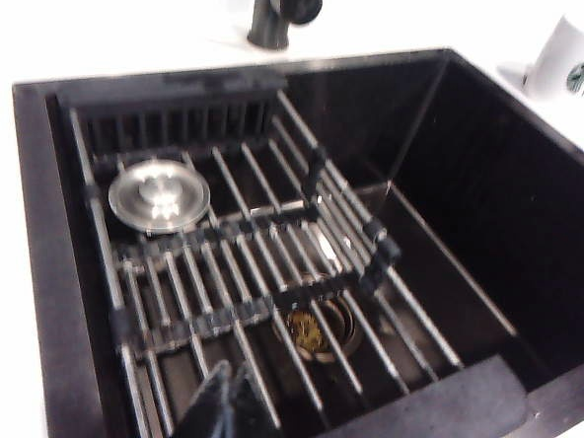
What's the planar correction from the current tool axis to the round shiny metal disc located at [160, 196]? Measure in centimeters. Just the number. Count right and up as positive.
-9.4, -10.4
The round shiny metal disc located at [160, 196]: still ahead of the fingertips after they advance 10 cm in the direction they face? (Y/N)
Y
